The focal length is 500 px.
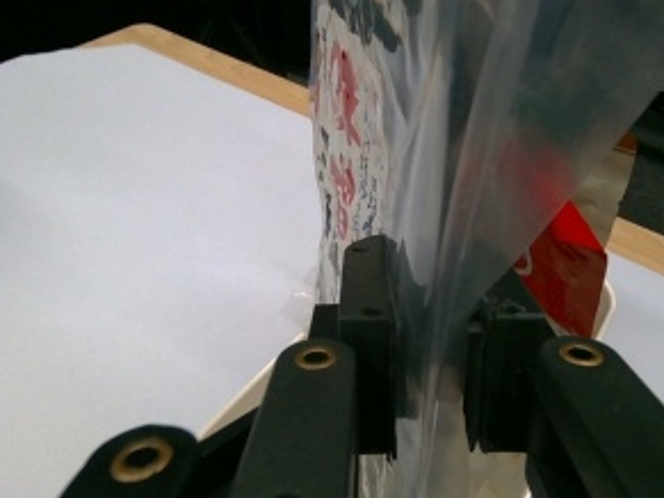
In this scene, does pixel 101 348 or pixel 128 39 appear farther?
pixel 128 39

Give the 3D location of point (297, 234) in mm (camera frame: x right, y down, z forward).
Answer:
(-28, -13, 427)

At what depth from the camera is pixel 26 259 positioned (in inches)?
16.11

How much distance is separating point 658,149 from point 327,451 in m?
2.012

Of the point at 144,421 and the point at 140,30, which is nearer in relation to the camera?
the point at 144,421

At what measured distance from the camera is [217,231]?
1.402ft

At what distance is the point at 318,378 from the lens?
0.067 metres

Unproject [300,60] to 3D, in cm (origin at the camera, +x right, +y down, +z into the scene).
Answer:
(-11.2, -68.9, 182.1)

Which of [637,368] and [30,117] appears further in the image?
[30,117]

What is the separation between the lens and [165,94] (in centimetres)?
57.9

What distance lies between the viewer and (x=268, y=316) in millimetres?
369

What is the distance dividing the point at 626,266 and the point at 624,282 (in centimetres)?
2.1

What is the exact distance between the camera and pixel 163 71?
613 millimetres

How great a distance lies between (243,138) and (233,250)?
0.521 ft

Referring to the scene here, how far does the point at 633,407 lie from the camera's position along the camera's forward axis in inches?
2.25

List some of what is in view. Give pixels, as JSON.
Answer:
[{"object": "plastic bag", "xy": [432, 174]}]

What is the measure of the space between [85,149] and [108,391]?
27.4 cm

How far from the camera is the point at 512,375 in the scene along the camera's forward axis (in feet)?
0.251
